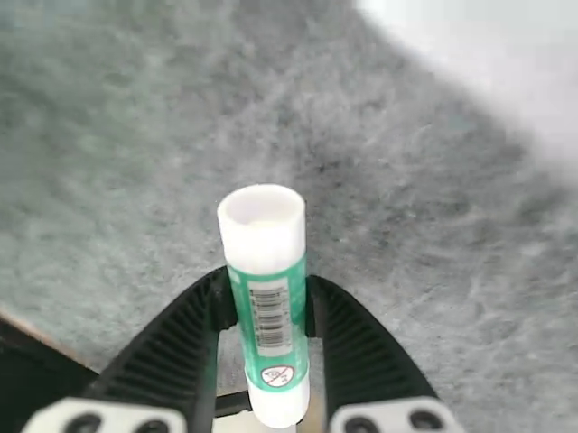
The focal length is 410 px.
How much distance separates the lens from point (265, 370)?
0.125 metres

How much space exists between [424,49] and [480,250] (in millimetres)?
70

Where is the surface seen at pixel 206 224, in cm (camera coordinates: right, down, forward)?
(-3.1, 0.2, 13.6)

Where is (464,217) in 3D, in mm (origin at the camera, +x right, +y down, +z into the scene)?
(55, 0, 135)

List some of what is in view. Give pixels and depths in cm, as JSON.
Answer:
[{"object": "glue stick", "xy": [264, 262], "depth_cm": 10.5}]

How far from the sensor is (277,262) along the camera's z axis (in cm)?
10.6

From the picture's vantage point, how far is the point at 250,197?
10.6 centimetres

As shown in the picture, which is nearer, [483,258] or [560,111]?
[560,111]

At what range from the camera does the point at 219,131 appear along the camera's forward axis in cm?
12.1

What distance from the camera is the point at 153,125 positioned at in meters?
0.121

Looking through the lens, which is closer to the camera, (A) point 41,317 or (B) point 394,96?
(B) point 394,96

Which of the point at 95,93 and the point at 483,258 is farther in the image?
the point at 483,258

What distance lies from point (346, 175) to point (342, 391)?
6.6 centimetres

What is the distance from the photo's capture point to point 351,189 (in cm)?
13.0

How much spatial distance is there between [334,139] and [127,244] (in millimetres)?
79

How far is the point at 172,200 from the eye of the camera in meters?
0.132

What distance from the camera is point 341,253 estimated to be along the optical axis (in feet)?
0.462

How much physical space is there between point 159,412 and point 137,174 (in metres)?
0.076
